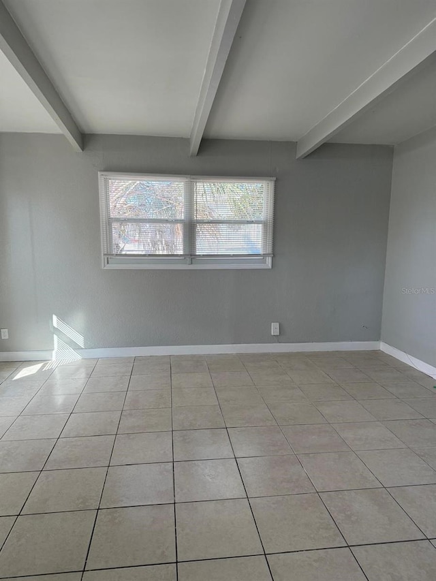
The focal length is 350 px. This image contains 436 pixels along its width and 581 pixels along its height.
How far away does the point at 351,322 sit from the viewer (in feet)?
13.5

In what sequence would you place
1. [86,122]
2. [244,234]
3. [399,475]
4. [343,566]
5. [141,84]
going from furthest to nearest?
[244,234], [86,122], [141,84], [399,475], [343,566]

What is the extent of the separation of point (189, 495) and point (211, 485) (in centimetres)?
13

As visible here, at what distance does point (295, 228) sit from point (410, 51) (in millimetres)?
2044

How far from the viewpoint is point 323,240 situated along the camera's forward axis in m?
3.95

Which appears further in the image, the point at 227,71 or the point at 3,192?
the point at 3,192

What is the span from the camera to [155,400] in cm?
282

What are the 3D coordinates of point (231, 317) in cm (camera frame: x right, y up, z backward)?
(15, -30, -396)

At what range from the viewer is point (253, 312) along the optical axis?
13.1 feet

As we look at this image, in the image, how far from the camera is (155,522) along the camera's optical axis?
1.60 meters

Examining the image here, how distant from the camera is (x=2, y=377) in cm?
326

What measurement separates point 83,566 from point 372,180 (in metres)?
4.12

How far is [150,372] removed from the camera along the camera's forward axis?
3.41 metres

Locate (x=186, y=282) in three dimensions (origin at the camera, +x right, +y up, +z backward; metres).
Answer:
(-0.35, 0.09, -3.84)

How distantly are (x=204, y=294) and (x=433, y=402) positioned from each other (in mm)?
2324

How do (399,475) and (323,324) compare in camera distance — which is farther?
(323,324)

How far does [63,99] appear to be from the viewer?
2.73m

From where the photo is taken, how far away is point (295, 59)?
213cm

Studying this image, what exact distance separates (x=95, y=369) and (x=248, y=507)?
225 cm

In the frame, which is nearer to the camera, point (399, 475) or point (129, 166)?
point (399, 475)

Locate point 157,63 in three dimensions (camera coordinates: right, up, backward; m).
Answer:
(-0.38, 1.42, -2.19)

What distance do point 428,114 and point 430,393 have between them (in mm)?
2363

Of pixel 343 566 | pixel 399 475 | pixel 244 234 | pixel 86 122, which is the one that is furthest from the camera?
pixel 244 234
